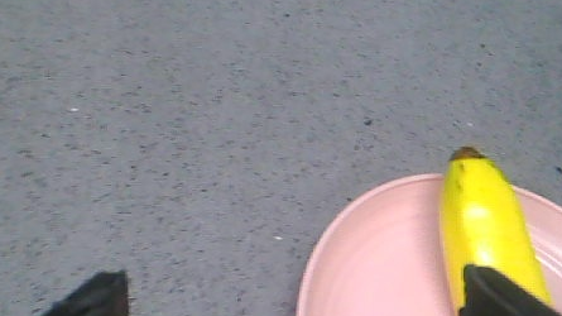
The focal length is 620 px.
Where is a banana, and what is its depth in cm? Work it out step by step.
Location: (485, 234)
Opposite edges: (441, 238), (524, 222)
Size in the image = √((524 - 441)² + (238 - 222)²) = 85 px
True size ≈ 3.8 cm
Distance = focal length · true size / size in the image = 620 · 3.8 / 85 = 27.7 cm
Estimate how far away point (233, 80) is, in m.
0.384
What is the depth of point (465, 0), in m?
0.499
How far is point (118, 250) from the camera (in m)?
0.295
